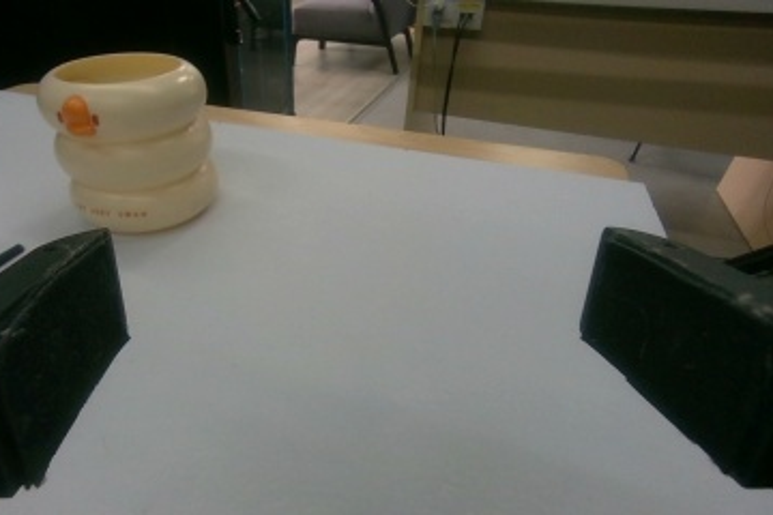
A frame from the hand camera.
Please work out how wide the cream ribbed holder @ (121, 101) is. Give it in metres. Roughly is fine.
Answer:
About 0.10 metres, judging by the image.
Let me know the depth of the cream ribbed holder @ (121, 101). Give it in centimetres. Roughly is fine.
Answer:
About 27 centimetres.
